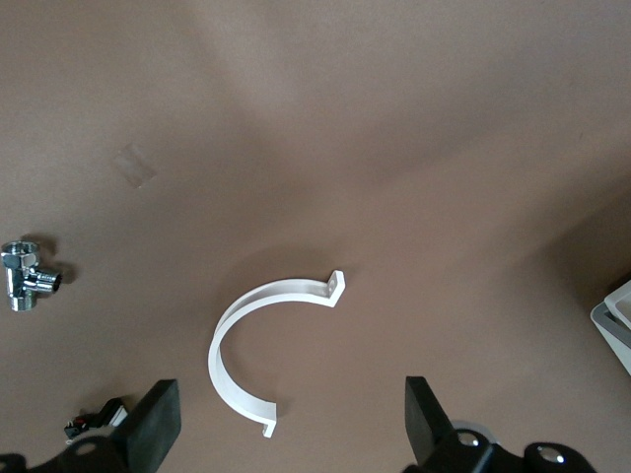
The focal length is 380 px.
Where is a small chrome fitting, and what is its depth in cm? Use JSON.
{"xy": [26, 275], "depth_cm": 30.8}
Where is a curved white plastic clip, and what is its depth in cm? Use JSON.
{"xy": [218, 362], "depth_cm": 37.1}
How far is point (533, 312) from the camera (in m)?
0.394
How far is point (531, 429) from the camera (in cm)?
46.7
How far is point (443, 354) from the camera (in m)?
0.404
